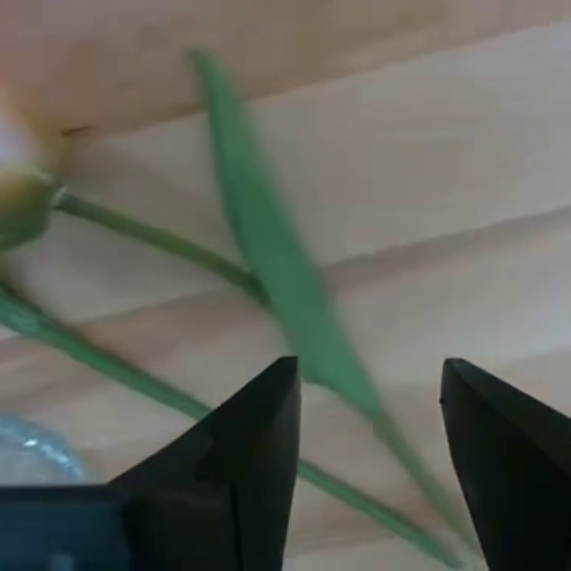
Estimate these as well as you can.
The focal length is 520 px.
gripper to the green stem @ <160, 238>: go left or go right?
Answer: left
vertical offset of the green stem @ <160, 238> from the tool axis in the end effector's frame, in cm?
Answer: up: 2.2 cm
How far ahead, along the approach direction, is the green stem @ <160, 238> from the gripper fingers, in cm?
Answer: 3.6 cm
